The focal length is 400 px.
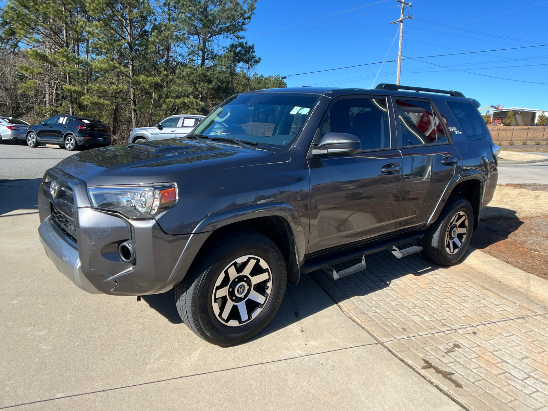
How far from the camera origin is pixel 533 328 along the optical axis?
11.7 feet

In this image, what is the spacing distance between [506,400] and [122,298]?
314 centimetres

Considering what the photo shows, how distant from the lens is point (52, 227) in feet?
10.2

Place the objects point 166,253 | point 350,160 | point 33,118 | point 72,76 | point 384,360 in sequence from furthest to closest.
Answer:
point 33,118 → point 72,76 → point 350,160 → point 384,360 → point 166,253

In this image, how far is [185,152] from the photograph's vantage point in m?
3.16

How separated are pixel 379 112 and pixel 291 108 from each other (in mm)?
956

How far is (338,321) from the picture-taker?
353 centimetres

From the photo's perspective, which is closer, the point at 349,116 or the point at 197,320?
the point at 197,320

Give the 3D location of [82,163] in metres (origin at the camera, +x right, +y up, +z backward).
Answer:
(-1.48, 0.33, -3.07)

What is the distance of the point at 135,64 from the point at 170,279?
27404mm

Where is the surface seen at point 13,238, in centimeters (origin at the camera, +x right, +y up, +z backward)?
(-326, -42, -495)

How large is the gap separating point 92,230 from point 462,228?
14.3 feet

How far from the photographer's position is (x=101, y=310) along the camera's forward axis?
343cm

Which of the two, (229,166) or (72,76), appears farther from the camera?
(72,76)

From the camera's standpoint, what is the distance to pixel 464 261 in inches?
208

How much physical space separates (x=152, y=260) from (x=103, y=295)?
1555mm

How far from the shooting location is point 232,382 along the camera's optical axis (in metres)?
2.64

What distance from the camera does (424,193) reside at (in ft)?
13.9

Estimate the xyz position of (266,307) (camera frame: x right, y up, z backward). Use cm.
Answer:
(-6, -81, -314)

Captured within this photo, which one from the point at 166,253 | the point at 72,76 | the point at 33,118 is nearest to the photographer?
the point at 166,253

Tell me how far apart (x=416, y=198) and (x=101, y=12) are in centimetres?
2659

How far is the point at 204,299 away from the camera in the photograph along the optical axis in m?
2.77

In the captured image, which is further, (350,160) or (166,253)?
(350,160)
